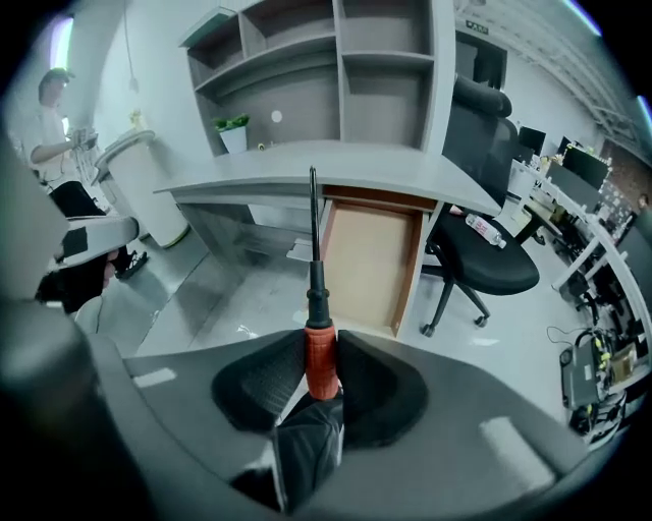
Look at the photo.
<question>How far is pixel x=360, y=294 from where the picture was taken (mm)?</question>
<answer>Around 319 mm.</answer>
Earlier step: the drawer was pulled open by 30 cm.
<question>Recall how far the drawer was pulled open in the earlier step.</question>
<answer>30 cm</answer>
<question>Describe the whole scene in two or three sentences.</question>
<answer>A gripper holds a tool with a red handle and a dark shaft in front of a grey desk with shelves and an open, empty drawer. A black office chair with a plastic bottle on its seat stands to the right, near desks with monitors and cables. A person in a white top and a cap is on the left.</answer>
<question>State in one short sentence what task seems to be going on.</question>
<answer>The gripper seems to be moving a held tool at a desk with an open drawer, perhaps to put it away.</answer>
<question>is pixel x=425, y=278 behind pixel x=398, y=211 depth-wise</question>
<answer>Yes.</answer>
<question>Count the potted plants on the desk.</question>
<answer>One</answer>
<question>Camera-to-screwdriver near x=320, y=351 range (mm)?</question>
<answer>Around 97 mm.</answer>
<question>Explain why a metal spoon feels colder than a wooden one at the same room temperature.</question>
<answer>Metal conducts heat away from your hand faster than wood does.</answer>
